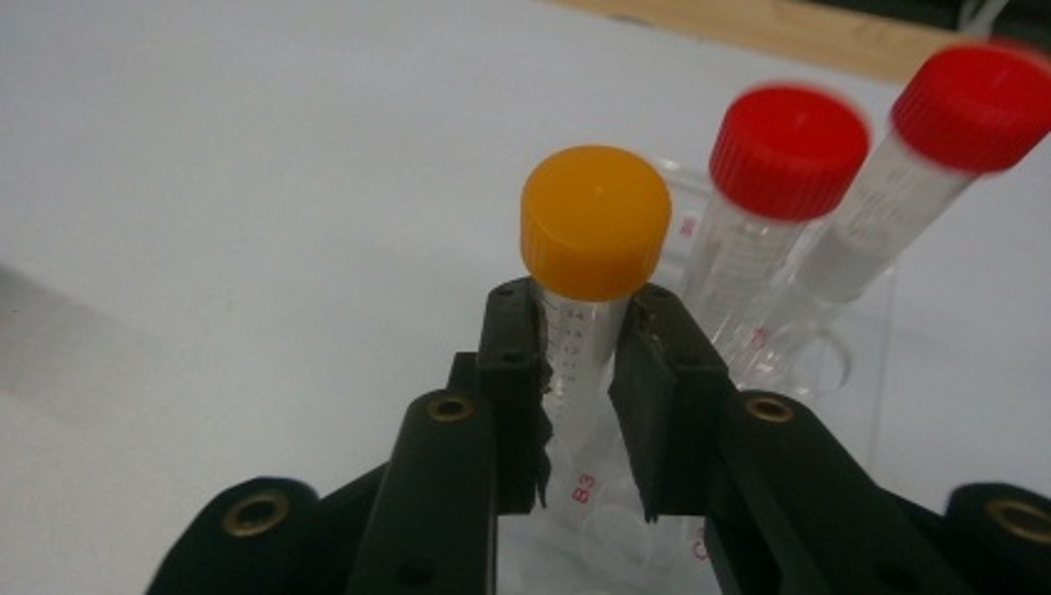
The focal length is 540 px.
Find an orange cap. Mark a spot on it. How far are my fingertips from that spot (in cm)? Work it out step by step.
Where the fingertips would meet: pixel (567, 328), depth ≈ 11.2 cm
Orange cap: pixel (596, 204), depth ≈ 6.0 cm
Forward = object depth − fingertip depth = 6.0 − 11.2 = -5.2 cm
Right of the fingertips ≈ -0.1 cm
Down from the fingertips ≈ -1.7 cm
Total distance = √(forward² + right² + down²) = √((-5.2)² + (-0.1)² + (-1.7)²) = 5.5 cm
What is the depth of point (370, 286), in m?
0.216
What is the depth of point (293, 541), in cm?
5.5
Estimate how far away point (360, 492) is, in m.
0.068
